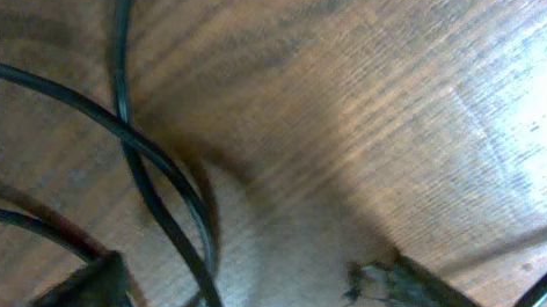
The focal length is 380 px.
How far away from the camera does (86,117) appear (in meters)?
0.095

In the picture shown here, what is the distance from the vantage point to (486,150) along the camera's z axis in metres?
0.086

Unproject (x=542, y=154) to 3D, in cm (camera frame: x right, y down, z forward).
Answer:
(5.9, 0.0, 8.4)

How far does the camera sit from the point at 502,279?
97 millimetres

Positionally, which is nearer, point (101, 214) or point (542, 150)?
point (542, 150)

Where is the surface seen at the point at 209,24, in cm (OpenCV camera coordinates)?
(-1.5, -2.9, 8.3)

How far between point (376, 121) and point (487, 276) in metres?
0.050

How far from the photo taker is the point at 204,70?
87mm

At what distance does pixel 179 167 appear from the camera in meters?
0.097

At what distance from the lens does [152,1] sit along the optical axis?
83mm

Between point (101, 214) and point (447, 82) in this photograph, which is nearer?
point (447, 82)

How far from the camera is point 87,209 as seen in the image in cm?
10.5

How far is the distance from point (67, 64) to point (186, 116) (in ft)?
0.106

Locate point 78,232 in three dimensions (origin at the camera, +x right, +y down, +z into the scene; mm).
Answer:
(-57, 23, 108)

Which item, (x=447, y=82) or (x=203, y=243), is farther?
(x=203, y=243)

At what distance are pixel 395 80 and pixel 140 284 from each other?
9.1 cm

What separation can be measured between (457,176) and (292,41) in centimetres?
4.9

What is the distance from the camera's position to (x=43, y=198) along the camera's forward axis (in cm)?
10.6

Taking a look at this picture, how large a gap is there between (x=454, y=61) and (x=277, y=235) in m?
0.059

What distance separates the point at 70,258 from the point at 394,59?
107 mm

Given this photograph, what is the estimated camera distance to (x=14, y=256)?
0.115 metres
